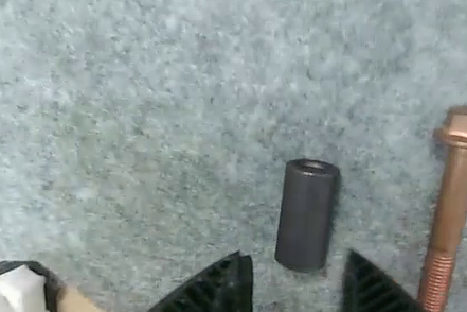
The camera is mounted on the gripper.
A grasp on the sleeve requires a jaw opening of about 1.8cm.
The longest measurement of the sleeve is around 3.8cm.
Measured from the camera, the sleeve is 15.5cm away.
